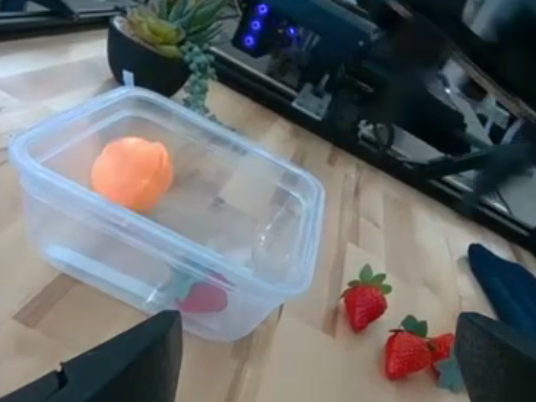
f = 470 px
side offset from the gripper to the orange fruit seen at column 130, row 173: Left 10.9 centimeters
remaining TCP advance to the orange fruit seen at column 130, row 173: 21.6 centimeters
